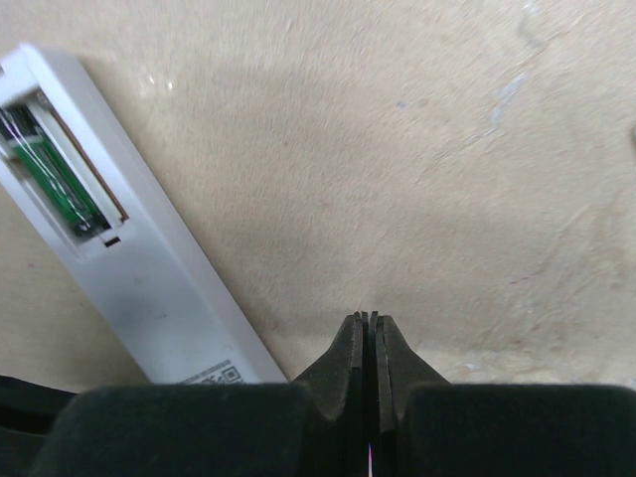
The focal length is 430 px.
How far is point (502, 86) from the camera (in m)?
0.149
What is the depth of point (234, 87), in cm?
14.7
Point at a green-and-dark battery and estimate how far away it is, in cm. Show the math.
Position in the image: (16, 123)
Edges: (36, 180), (64, 160)
Size in pixels = sqrt((64 - 36)^2 + (180 - 160)^2) = 34 px
True size: about 1.0 cm
Depth = focal length * true size / size in pixels = 430 * 1.0 / 34 = 12.6 cm
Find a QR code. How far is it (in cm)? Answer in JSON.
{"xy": [224, 370], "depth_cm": 15.3}
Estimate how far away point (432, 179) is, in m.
0.156
